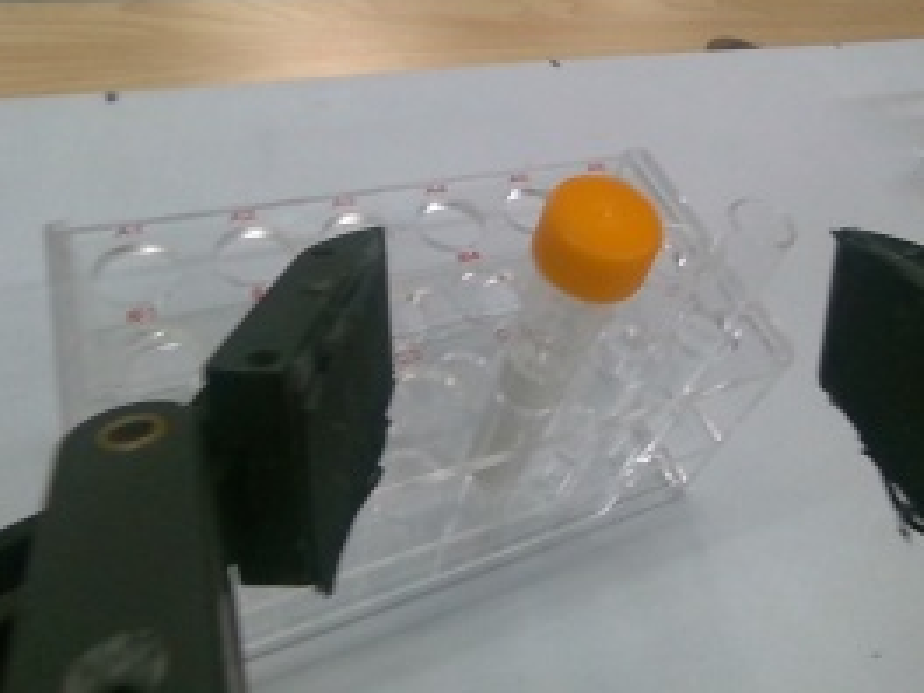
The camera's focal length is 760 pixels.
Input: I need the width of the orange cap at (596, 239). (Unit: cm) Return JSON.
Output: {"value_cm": 2.0}
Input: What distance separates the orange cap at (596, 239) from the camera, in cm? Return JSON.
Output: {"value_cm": 12.5}
